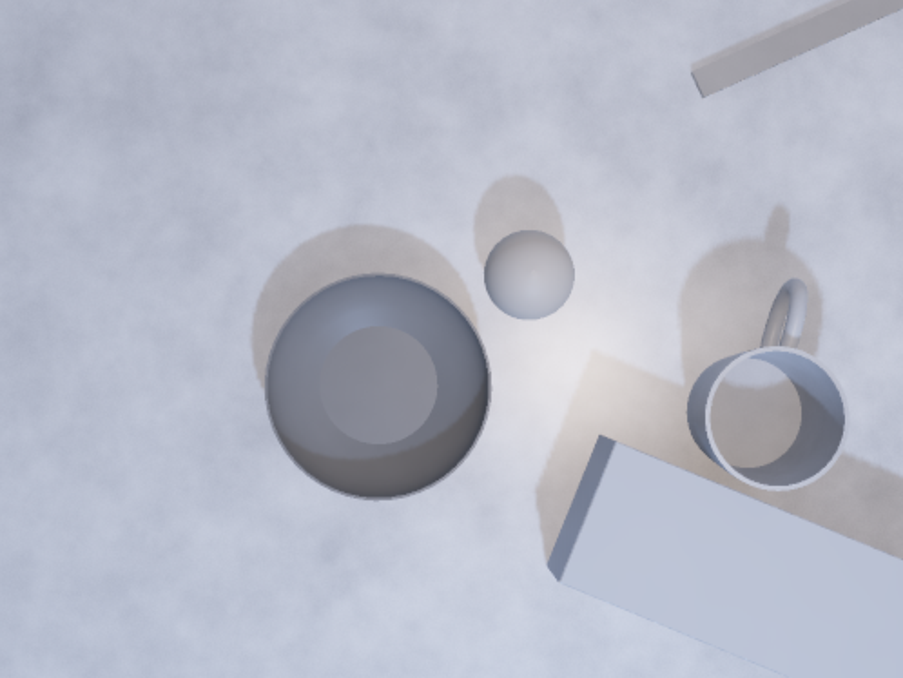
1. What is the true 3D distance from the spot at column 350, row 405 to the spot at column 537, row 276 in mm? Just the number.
140
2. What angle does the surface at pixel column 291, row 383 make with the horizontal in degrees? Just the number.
35
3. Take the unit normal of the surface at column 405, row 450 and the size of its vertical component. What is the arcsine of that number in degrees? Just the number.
66
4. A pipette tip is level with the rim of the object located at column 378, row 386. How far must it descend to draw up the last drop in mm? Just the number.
31
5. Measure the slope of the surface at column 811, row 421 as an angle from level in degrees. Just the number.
86
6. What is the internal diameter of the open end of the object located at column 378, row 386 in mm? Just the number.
129
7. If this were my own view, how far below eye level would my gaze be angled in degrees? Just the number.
87
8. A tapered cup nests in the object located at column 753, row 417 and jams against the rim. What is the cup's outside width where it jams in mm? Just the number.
75
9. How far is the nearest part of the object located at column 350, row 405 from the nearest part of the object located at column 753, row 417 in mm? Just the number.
118
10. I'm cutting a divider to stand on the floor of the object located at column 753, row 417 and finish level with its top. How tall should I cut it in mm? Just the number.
66
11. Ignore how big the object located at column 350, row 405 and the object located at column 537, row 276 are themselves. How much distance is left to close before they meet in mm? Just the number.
17
